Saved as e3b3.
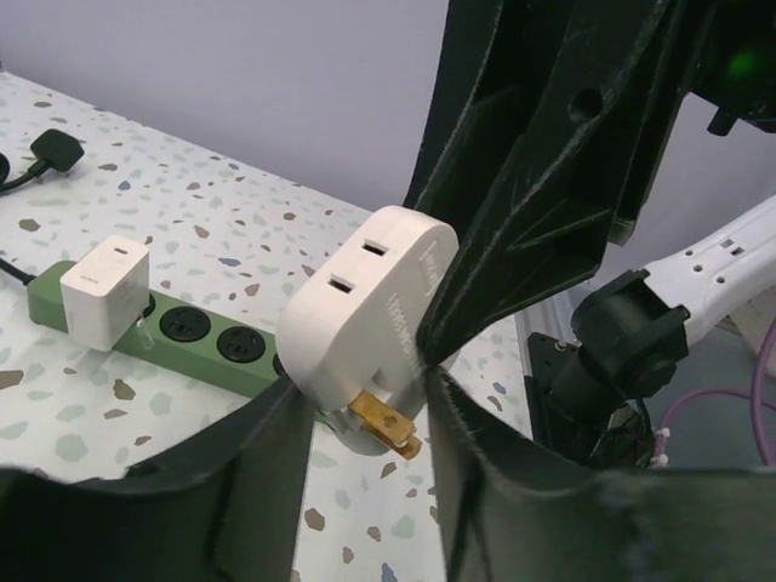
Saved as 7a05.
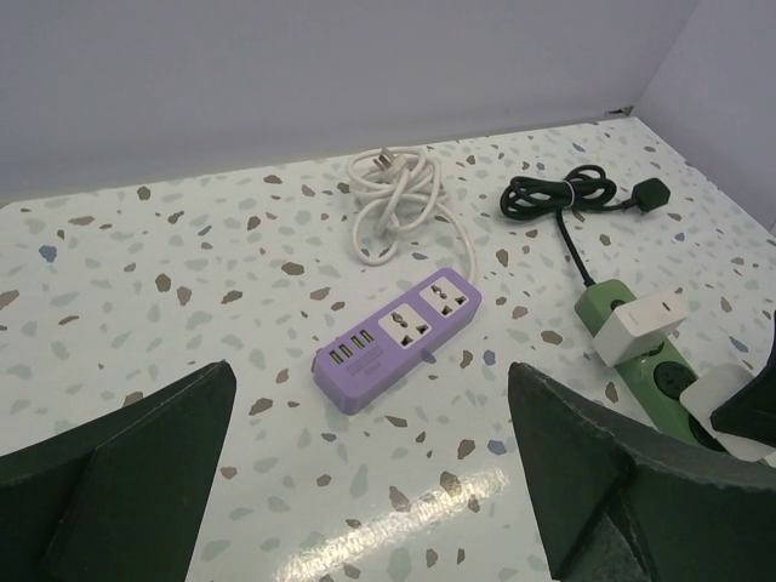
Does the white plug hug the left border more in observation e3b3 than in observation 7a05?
yes

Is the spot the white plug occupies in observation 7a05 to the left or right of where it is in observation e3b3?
right

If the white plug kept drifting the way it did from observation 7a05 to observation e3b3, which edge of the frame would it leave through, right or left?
left

